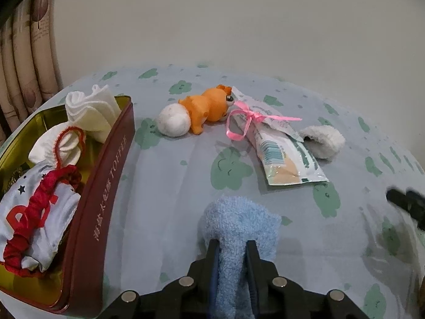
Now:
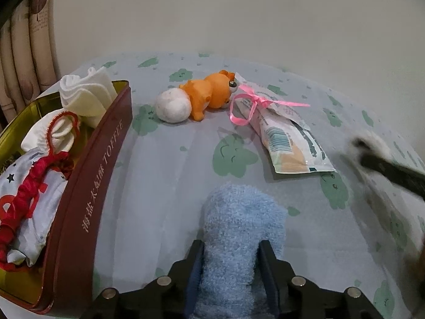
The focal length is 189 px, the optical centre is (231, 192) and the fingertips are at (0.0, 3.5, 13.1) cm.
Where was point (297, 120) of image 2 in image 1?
[291, 133]
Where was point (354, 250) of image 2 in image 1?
[344, 256]
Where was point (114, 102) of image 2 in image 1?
[118, 119]
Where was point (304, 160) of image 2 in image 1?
[296, 171]
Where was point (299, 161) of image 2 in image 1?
[291, 173]
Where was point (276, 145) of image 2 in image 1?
[270, 158]
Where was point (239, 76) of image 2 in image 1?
[236, 90]
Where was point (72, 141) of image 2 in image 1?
[79, 155]
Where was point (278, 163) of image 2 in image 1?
[272, 175]
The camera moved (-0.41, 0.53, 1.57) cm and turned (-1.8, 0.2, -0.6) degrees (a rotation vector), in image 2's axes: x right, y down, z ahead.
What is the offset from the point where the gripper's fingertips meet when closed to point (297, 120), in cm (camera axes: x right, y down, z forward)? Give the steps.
Match in image 1: (291, 133)
Lens distortion: too large to triangulate
Depth ≈ 21.7 cm
Right of the camera ≈ 8.4 cm
Down from the camera ≈ -9.1 cm
From the fingertips = (right, down, depth) - fingertips = (8.4, -9.1, 21.7) - (0.0, 3.5, 13.1) = (8.4, -12.6, 8.6) cm
If I closed now, would that point be between the fingertips? no
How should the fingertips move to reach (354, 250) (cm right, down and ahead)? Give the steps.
Match in image 1: (344, 256)
Lens distortion: too large to triangulate
Depth ≈ 15.7 cm
Right of the camera ≈ 12.6 cm
Down from the camera ≈ 6.0 cm
From the fingertips = (right, down, depth) - fingertips = (12.6, 6.0, 15.7) - (0.0, 3.5, 13.1) = (12.6, 2.5, 2.6) cm
If I closed now, would that point be between the fingertips? no
